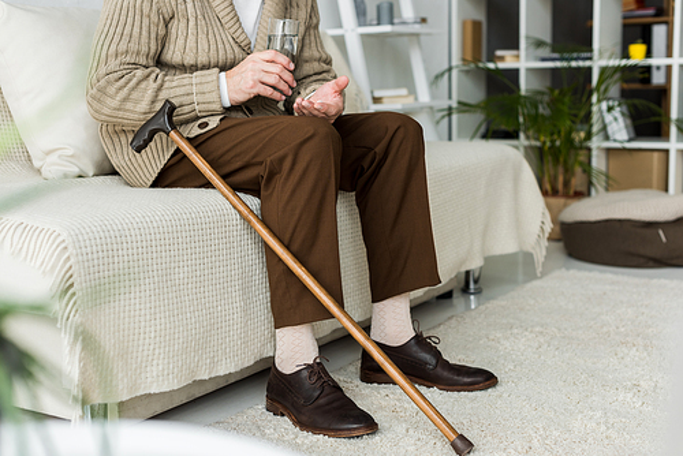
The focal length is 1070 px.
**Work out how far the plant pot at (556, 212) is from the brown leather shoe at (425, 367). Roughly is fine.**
Around 6ft

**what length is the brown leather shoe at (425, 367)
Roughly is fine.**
Around 1ft

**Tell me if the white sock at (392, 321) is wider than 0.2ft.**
Yes

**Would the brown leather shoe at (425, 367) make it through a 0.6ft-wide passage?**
Yes

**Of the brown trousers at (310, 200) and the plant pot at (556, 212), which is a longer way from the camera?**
The plant pot

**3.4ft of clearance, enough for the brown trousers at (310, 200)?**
Yes

